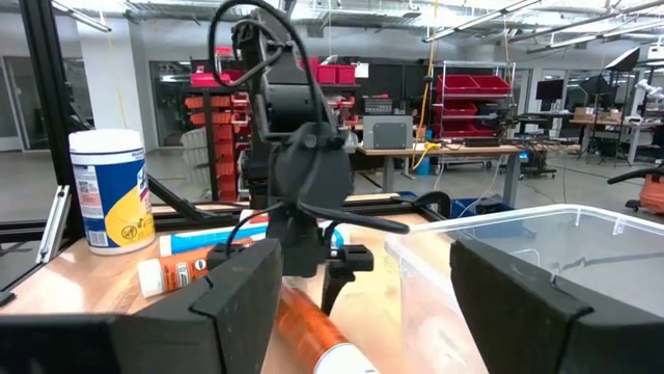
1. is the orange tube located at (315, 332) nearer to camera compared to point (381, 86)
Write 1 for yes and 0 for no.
1
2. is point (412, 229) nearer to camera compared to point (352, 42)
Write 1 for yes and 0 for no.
1
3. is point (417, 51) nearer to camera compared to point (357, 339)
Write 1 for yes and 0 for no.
0
